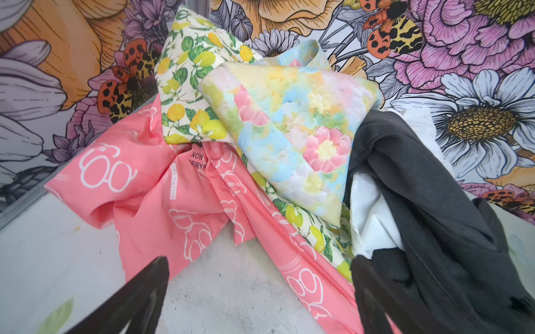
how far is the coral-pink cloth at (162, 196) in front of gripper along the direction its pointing ~0.085m.
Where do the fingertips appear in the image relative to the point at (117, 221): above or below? Below.
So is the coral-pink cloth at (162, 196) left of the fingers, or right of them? Left.
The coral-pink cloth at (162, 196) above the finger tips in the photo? Yes.
